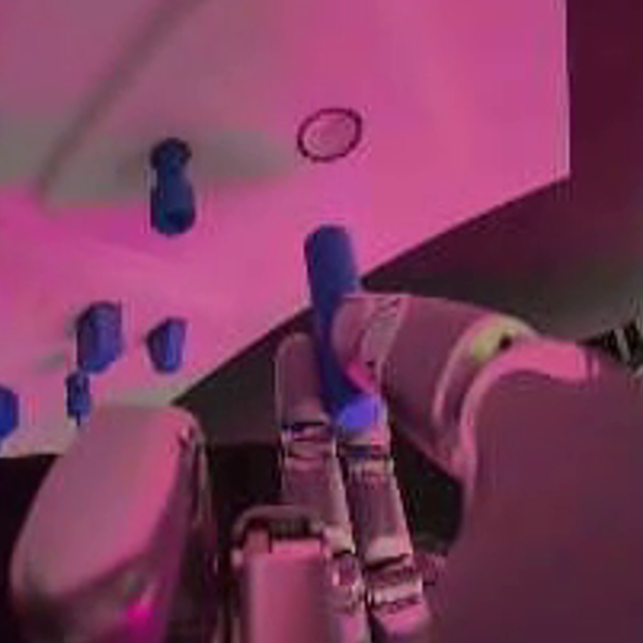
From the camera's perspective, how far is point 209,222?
0.175 m

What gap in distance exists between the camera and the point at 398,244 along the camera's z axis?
0.777 feet

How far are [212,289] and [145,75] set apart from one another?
0.115 m

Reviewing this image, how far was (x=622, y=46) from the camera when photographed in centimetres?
13.4

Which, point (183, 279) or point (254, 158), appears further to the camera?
point (183, 279)

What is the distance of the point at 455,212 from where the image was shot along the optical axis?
0.222m

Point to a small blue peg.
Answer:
[331, 299]

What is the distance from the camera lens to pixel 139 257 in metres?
0.178

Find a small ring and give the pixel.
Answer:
(331, 135)

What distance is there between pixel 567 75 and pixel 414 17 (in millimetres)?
70

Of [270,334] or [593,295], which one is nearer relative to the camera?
[270,334]

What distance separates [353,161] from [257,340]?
150 mm

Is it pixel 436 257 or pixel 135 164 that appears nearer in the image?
pixel 135 164

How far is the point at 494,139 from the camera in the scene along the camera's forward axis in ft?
0.578

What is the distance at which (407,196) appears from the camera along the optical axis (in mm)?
199

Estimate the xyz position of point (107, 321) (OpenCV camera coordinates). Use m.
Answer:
(-0.095, -0.005, 0.188)

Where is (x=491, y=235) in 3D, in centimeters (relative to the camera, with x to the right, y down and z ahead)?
(9.9, -4.6, 25.2)

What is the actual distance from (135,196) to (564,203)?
0.725 ft

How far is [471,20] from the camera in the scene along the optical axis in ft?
0.410
